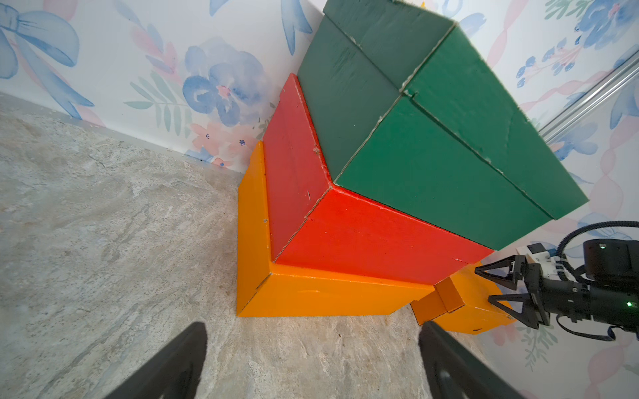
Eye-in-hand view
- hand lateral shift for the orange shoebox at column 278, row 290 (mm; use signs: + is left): 45
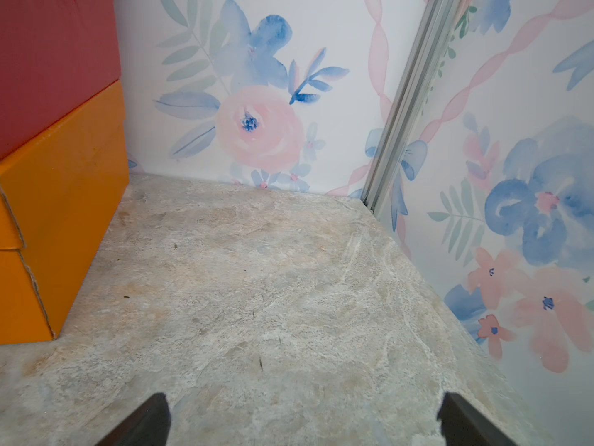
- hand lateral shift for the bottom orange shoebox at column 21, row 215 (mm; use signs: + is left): 159
